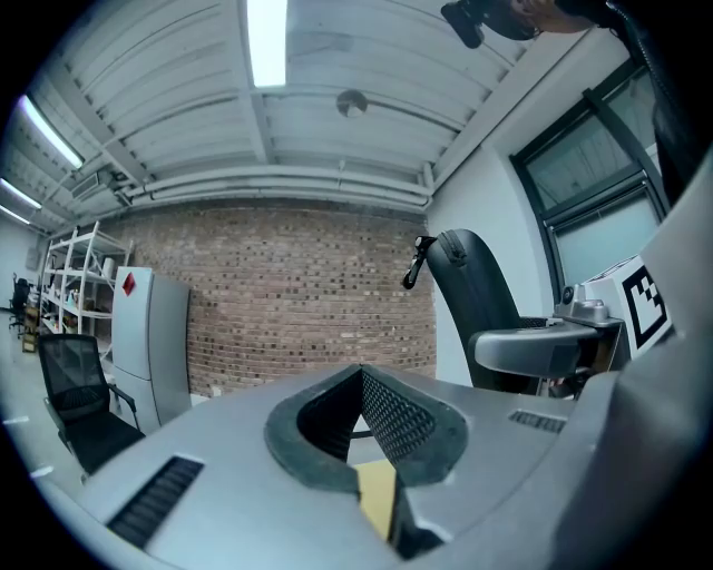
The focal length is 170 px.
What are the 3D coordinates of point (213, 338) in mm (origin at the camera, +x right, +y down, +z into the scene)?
(-1377, 542, 1254)

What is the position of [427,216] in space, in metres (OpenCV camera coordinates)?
(0.865, -0.831, 1.972)

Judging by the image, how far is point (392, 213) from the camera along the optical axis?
6.240 feet

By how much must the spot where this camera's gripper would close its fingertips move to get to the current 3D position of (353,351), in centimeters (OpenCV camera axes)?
(-5.8, 60.7, 141.7)

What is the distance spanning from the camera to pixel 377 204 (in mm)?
1840

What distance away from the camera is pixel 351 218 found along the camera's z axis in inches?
69.74

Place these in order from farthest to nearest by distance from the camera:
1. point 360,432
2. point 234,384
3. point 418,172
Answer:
point 418,172 > point 360,432 > point 234,384

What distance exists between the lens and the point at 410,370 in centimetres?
160.7

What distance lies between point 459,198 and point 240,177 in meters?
2.136

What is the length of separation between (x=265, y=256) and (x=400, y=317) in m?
1.481

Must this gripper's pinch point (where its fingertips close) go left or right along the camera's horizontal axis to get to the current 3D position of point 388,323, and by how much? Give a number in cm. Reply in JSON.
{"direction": "right", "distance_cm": 28.6}

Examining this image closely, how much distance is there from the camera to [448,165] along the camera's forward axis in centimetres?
134.2

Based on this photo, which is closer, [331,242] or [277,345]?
[277,345]

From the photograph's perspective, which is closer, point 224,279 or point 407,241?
point 224,279

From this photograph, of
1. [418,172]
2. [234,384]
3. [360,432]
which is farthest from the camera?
[418,172]

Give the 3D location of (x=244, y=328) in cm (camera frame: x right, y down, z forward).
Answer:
(-105.3, 43.5, 134.7)

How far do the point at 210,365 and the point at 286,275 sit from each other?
3.877 feet

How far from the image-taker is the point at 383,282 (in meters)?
1.715

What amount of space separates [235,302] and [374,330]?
4.472ft

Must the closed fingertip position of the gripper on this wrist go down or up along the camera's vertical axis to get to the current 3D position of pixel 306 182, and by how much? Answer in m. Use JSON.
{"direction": "up", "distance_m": 0.989}

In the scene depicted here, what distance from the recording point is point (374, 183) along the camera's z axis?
4.720 feet

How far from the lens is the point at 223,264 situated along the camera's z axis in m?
1.394

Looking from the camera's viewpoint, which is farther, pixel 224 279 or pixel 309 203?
pixel 309 203

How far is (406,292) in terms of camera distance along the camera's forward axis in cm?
175.0

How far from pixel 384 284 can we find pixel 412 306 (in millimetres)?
390

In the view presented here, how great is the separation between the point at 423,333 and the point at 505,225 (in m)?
1.277

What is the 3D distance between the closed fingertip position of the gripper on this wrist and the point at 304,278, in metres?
1.537
